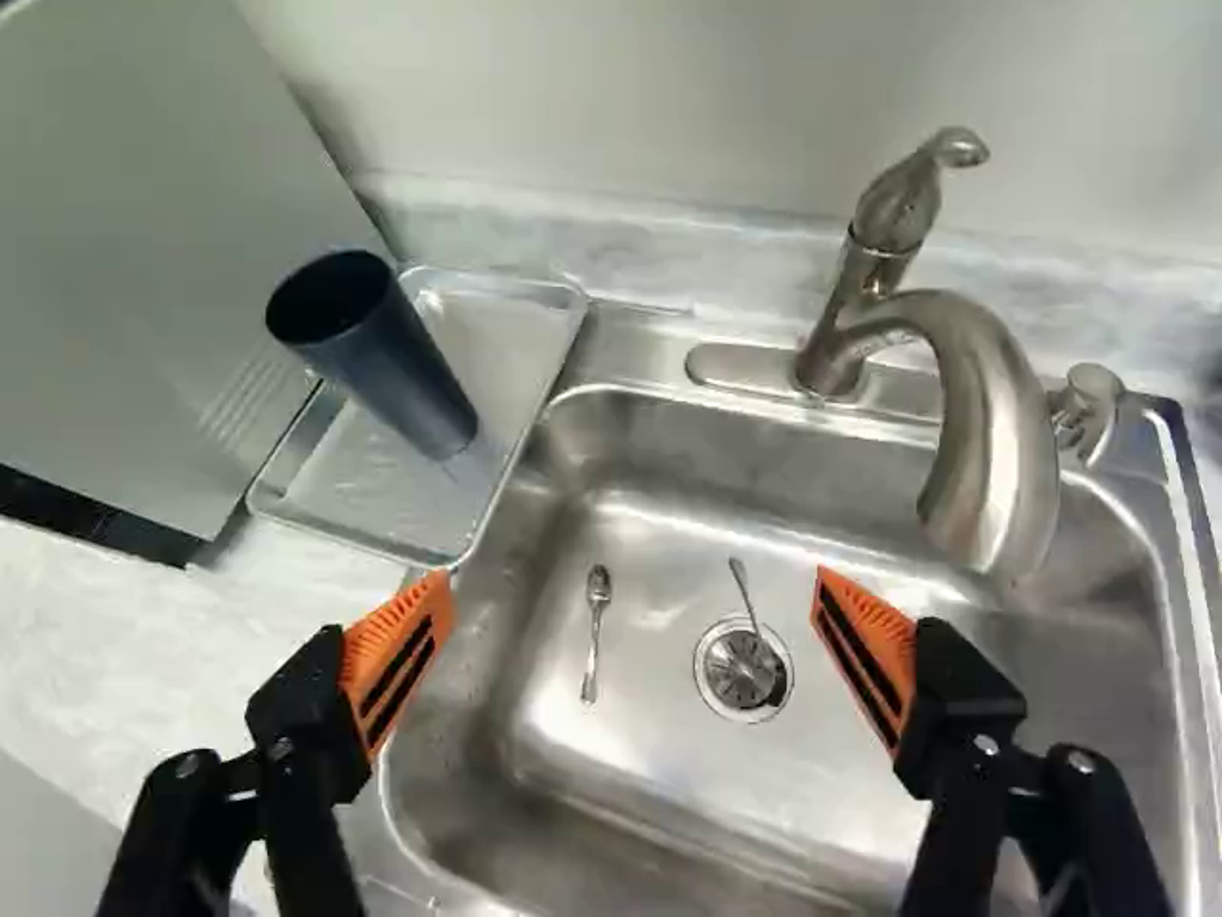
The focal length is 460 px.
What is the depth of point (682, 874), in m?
0.384
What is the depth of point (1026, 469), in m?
0.179
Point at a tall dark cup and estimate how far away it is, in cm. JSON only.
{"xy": [340, 314], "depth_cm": 34.8}
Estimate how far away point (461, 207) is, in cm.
47.7
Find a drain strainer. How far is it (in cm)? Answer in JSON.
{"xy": [745, 673], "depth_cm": 52.5}
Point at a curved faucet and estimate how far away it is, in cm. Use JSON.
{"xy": [990, 497], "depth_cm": 18.2}
